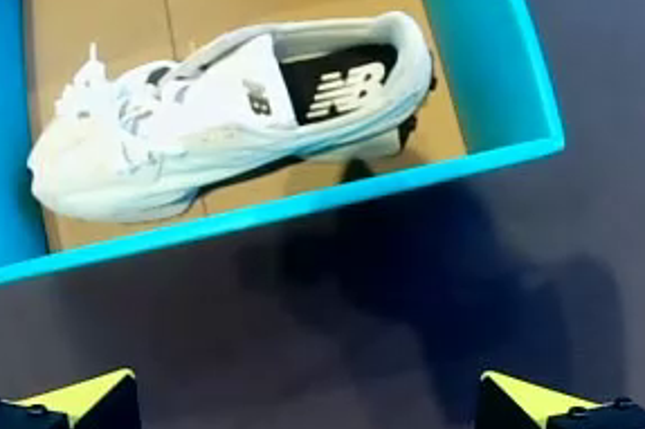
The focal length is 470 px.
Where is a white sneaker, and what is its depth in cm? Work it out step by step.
Pixel: (131, 149)
Edges: (216, 39), (241, 176)
Apparent size = √((241 - 216)² + (176 - 39)²) = 139 px
True size ≈ 8.3 cm
Depth = focal length · true size / apparent size = 470 · 8.3 / 139 = 28.1 cm
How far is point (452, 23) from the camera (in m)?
0.314
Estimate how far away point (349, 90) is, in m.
0.317
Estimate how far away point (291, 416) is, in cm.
36.2
